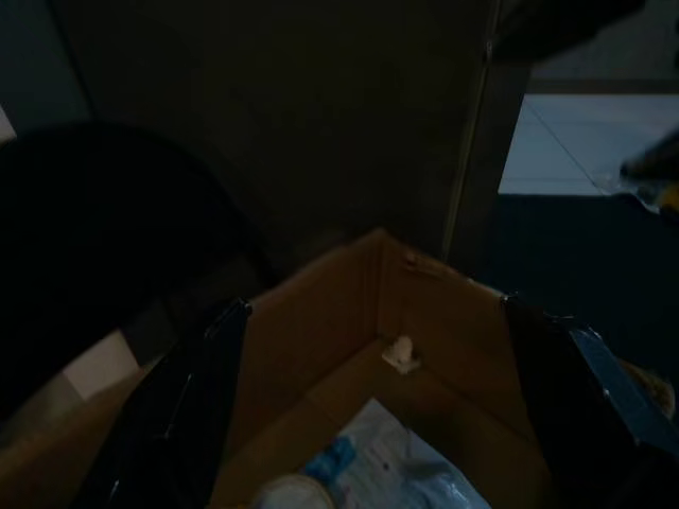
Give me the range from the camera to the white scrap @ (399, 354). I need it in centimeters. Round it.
53 centimeters, roughly.
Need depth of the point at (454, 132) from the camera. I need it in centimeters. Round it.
I'd say 56 centimeters.
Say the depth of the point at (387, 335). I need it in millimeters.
The point at (387, 335) sits about 560 millimeters away.
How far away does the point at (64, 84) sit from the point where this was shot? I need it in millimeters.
Estimated at 523 millimeters.
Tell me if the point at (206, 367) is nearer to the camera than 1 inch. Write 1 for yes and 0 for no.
0
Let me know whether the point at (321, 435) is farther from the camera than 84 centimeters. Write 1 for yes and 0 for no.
0
